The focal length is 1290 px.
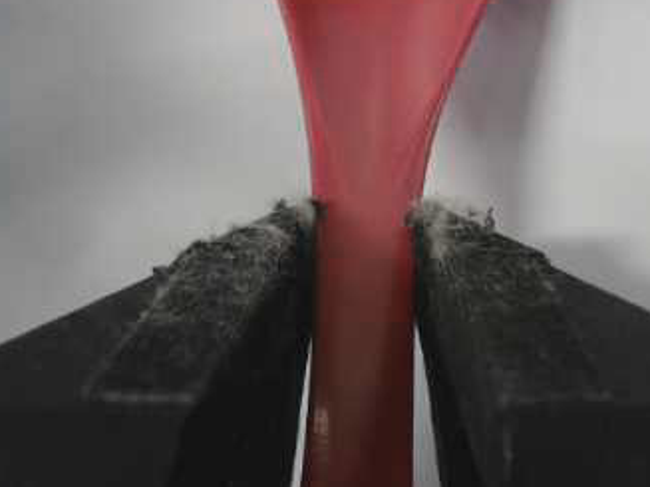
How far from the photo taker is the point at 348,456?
0.157m

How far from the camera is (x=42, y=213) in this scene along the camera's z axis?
0.201 m

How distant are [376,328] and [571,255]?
0.138ft

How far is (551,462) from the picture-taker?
0.082 metres

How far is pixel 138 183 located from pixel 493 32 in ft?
0.203

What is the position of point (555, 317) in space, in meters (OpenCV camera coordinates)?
(0.020, 0.006, 0.109)

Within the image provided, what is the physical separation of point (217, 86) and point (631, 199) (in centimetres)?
7.0

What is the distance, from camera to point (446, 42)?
174 millimetres

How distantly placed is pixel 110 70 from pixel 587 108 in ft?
0.252

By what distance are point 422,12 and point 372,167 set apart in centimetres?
2.4

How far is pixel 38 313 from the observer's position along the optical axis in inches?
7.56

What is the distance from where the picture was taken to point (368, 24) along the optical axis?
0.175m

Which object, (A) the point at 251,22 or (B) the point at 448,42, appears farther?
(A) the point at 251,22

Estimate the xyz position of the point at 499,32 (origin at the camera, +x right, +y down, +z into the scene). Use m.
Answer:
(0.028, -0.033, 0.202)

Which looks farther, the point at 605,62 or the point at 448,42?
the point at 605,62

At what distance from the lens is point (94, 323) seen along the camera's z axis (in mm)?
109

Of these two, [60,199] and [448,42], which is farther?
[60,199]

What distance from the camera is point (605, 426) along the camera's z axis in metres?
0.084

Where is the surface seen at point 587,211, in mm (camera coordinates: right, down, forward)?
(39, -5, 191)

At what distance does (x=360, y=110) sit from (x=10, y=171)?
2.42 inches

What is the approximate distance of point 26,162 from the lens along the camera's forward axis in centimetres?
20.3
